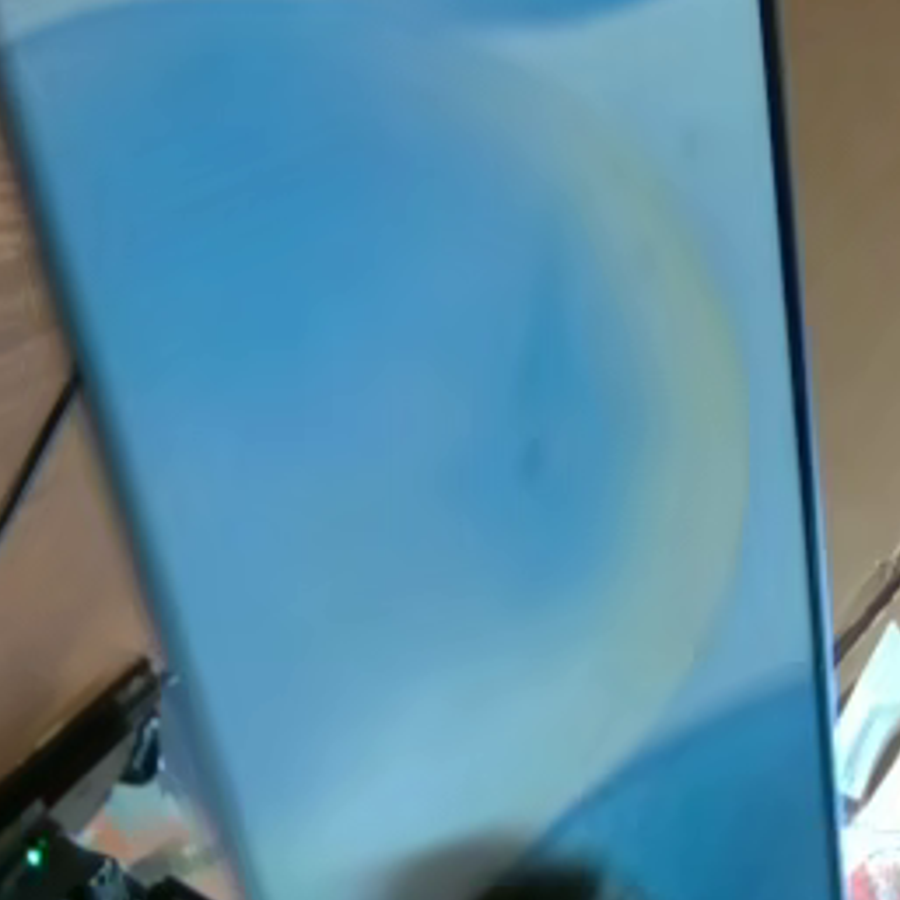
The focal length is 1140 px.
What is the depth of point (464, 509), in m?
0.13
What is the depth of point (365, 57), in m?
0.11
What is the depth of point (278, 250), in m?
0.11
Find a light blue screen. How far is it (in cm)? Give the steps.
Location: (481, 404)
Opposite edges: (120, 495), (806, 416)
Size in the image = √((806 - 120)² + (495 - 416)²) = 691 px
Actual size ≈ 7.8 cm
Depth = focal length × actual size / size in the image = 1140 × 7.8 / 691 = 12.9 cm
